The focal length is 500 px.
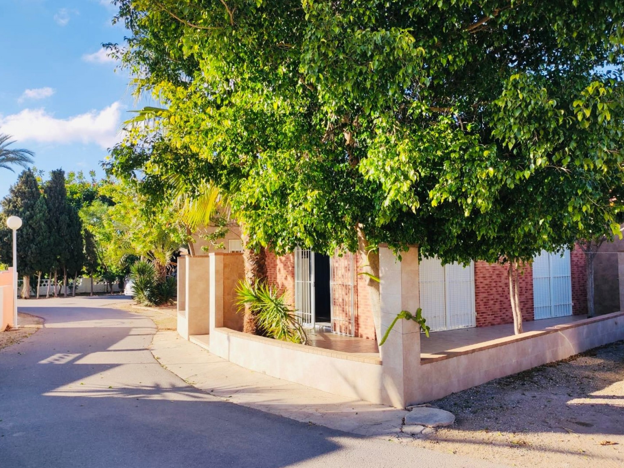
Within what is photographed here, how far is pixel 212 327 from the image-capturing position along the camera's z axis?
1116cm

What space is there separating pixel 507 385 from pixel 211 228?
14774 mm

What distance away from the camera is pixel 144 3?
294 inches

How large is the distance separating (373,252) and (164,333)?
9.10m

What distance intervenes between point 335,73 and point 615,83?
3.38m

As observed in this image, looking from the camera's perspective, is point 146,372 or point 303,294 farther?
point 303,294

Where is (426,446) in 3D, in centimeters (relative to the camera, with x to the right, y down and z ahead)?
(129, 240, 553)

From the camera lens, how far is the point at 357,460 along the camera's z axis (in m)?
5.16

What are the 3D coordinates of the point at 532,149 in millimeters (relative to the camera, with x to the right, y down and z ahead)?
(2443, -939, 5427)

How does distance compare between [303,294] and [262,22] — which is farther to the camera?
[303,294]

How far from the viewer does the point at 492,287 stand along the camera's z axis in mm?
13763

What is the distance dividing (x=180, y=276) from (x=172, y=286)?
9.26m

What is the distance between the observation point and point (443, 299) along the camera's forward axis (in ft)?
42.5

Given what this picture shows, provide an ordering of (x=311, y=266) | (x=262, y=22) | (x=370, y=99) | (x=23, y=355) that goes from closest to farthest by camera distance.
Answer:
(x=370, y=99) < (x=262, y=22) < (x=23, y=355) < (x=311, y=266)

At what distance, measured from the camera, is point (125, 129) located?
10.3 meters

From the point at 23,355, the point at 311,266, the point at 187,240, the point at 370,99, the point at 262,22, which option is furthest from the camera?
the point at 187,240

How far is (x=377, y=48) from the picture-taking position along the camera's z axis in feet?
19.9

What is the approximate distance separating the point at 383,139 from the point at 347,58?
3.74ft

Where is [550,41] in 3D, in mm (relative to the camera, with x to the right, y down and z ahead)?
(3463, -2796, 7085)

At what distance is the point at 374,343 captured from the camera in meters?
11.3

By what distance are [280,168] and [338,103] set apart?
1.16 meters

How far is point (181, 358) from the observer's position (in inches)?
428

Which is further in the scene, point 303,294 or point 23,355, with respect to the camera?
point 303,294
